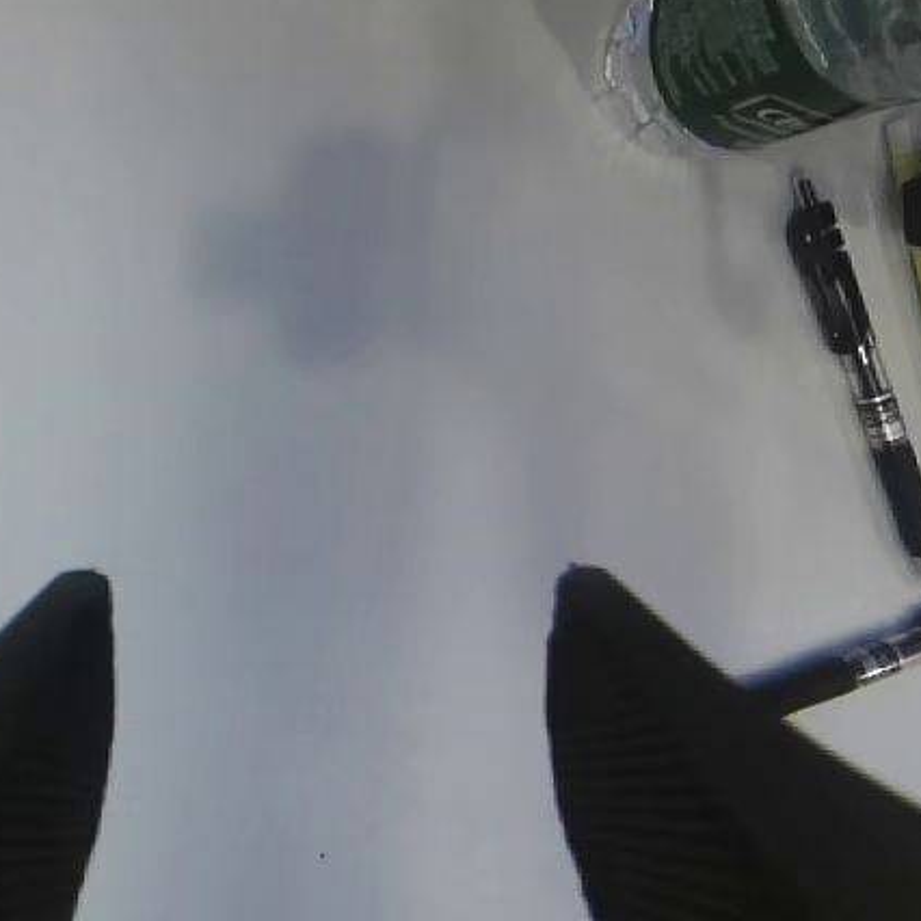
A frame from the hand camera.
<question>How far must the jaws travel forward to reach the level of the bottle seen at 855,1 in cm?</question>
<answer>14.9 cm.</answer>
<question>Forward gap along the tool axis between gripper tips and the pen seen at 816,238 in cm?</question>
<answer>23.5 cm.</answer>
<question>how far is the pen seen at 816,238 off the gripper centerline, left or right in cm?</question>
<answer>Right: 15.7 cm.</answer>
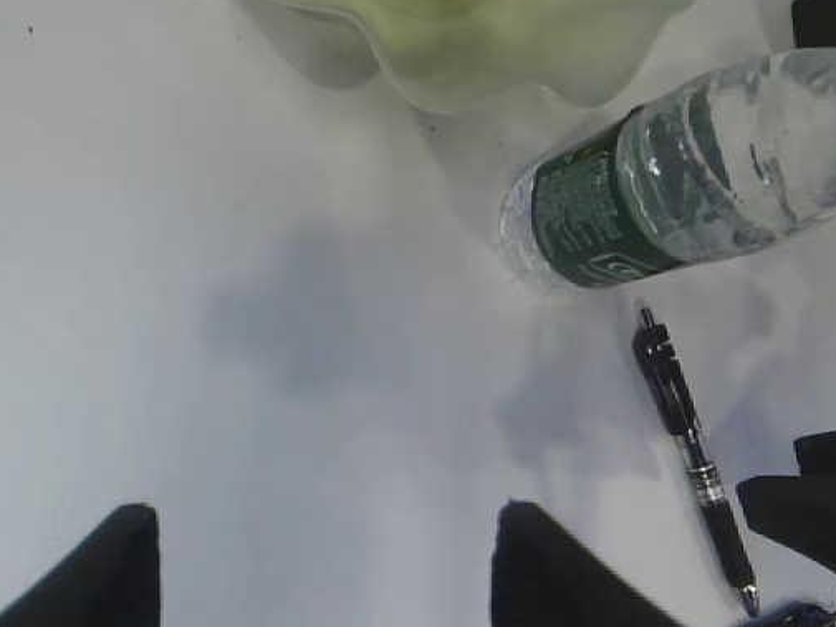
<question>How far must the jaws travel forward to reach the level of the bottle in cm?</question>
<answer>15.3 cm.</answer>
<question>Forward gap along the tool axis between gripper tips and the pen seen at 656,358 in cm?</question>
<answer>23.9 cm.</answer>
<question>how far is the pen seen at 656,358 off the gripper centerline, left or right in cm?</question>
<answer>Right: 14.9 cm.</answer>
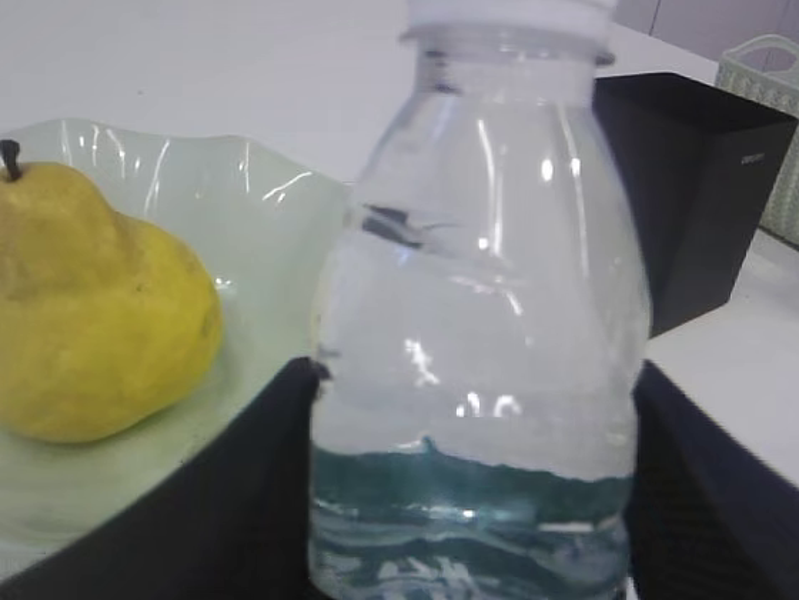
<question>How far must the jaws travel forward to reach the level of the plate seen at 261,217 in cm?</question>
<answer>18.4 cm.</answer>
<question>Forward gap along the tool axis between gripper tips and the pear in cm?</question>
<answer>7.7 cm.</answer>
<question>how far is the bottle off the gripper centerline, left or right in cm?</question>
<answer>Right: 0.2 cm.</answer>
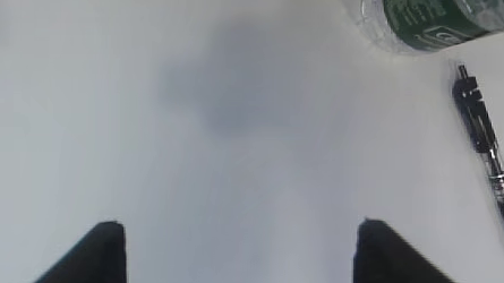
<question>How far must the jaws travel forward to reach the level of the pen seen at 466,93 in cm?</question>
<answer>24.2 cm.</answer>
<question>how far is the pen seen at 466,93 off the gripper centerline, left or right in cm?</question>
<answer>Right: 14.7 cm.</answer>
